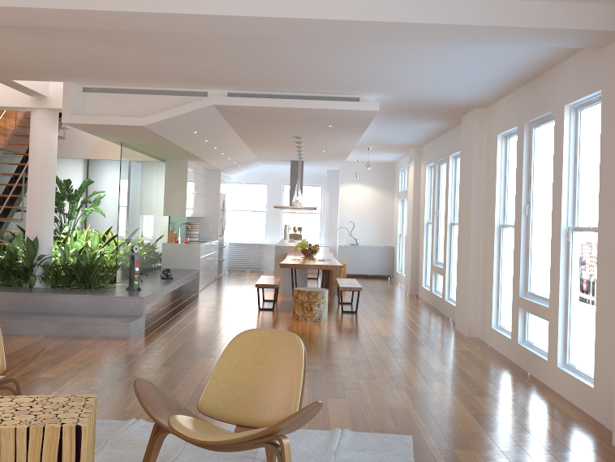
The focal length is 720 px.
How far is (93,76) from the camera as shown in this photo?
24.1ft

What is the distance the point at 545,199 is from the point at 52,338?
16.7 feet

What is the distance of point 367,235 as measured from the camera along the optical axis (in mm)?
17158

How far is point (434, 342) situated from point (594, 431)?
335 centimetres

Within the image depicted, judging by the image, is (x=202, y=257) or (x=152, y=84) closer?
(x=152, y=84)

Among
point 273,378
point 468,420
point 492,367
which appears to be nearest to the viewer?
point 273,378

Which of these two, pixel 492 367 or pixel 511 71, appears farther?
pixel 492 367

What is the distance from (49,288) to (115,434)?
193 inches

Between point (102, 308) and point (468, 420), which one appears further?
point (102, 308)

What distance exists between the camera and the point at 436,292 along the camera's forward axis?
1155 centimetres

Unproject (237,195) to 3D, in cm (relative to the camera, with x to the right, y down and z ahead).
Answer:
(-174, -89, 1782)

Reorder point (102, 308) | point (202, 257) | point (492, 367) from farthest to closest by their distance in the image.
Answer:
point (202, 257), point (102, 308), point (492, 367)

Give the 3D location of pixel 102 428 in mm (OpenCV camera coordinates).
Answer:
(-1258, 1210, 4493)

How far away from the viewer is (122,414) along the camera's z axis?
482cm

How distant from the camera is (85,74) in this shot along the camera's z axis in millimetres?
7229

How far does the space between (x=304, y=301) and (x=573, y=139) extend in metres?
4.48

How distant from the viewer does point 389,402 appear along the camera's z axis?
5367 millimetres

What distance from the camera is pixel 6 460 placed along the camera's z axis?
108 inches

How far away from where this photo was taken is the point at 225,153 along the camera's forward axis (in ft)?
40.6

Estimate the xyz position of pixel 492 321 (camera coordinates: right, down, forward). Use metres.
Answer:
(2.03, 1.00, 7.92)

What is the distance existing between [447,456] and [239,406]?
51.3 inches

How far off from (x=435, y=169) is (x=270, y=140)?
2739mm

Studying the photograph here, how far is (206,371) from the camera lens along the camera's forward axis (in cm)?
621
